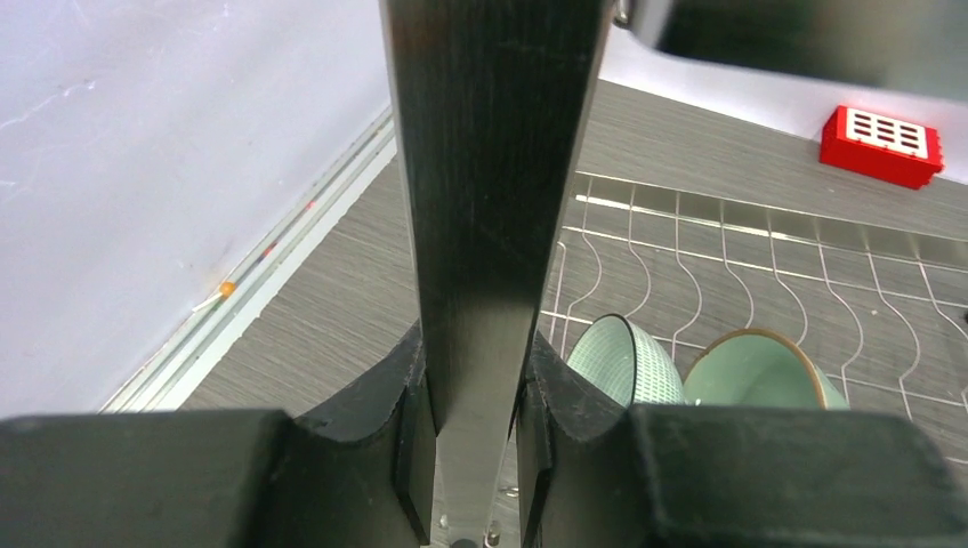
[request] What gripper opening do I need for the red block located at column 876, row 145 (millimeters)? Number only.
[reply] 67
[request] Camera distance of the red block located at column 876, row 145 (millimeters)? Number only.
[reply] 487
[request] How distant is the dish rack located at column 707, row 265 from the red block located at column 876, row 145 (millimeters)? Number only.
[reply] 233
